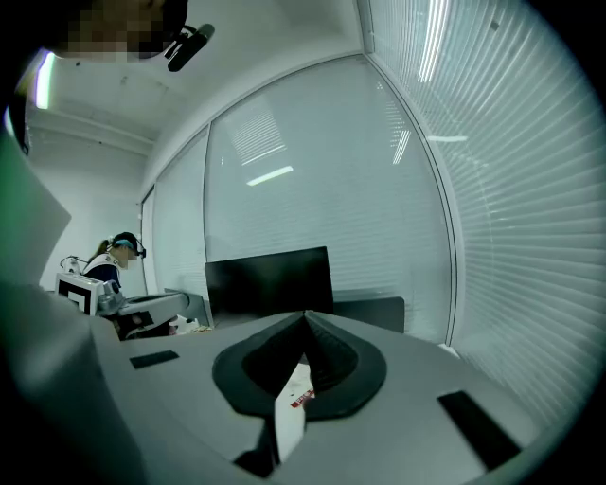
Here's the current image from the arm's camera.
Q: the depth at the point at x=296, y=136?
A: Around 60.6 centimetres.
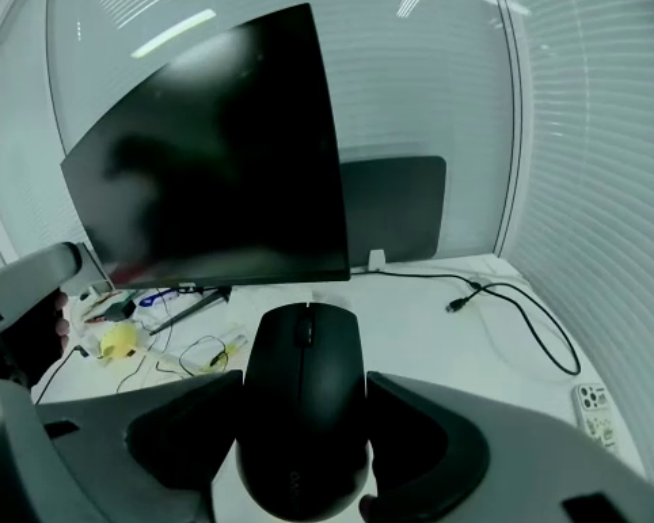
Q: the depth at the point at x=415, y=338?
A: Around 32.2 centimetres.
